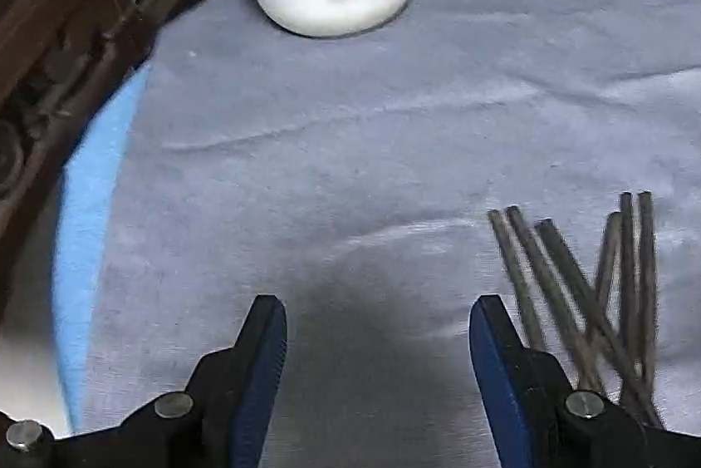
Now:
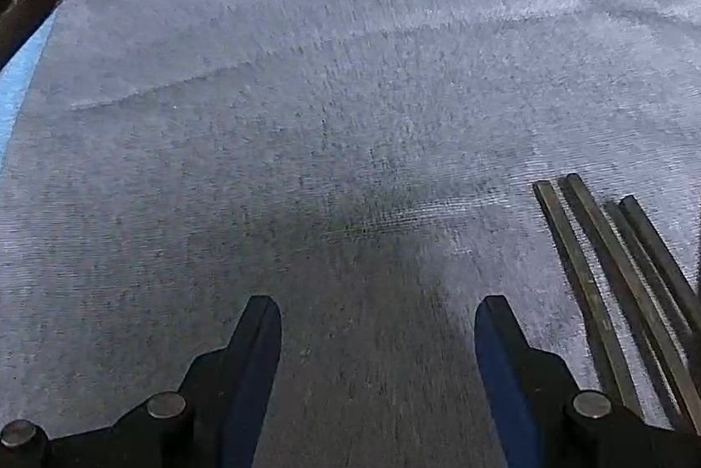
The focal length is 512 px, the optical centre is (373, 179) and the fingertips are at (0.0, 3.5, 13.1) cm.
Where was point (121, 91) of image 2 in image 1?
[205, 139]
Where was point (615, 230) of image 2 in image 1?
[540, 243]
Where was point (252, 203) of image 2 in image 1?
[303, 219]
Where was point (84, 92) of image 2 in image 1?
[176, 137]
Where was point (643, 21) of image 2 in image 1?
[582, 102]
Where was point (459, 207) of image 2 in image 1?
[436, 225]
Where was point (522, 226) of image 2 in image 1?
[478, 238]
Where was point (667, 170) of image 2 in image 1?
[583, 205]
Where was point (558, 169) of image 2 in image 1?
[506, 203]
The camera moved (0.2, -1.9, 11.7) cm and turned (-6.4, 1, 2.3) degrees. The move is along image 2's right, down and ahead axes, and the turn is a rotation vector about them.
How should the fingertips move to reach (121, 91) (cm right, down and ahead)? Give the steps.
Same point in image 1: (205, 139)
Lens distortion: too large to triangulate
Depth by eye ≈ 25.0 cm
Right of the camera ≈ -13.6 cm
Down from the camera ≈ -4.7 cm
From the fingertips = (right, down, depth) - fingertips = (-13.6, -4.7, 25.0) - (0.0, 3.5, 13.1) = (-13.6, -8.2, 11.9) cm
Would closing now pinch that exact spot? no
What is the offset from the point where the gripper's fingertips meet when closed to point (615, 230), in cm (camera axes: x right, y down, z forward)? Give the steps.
Same point in image 1: (540, 243)
Lens distortion: too large to triangulate
Depth by eye ≈ 18.1 cm
Right of the camera ≈ 9.3 cm
Down from the camera ≈ 2.0 cm
From the fingertips = (right, down, depth) - fingertips = (9.3, 2.0, 18.1) - (0.0, 3.5, 13.1) = (9.3, -1.5, 5.0) cm
Would closing now pinch that exact spot? no
